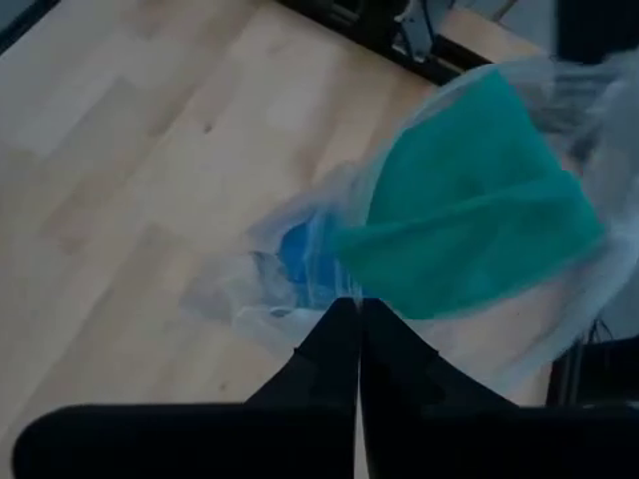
The spot at (109, 293) appears at a camera distance of 408 mm.
Depth comparison of the spot at (121, 39) and the spot at (39, 165): the farther is the spot at (121, 39).
The range from the camera to the spot at (125, 326) is 400 mm.
From the camera's viewpoint, the closer of the spot at (233, 37) and the spot at (39, 314) is the spot at (39, 314).
From the viewpoint of this photo, the spot at (366, 23) is 598 mm away.
Straight-line distance, the spot at (233, 37) to the spot at (39, 165): 291 mm.
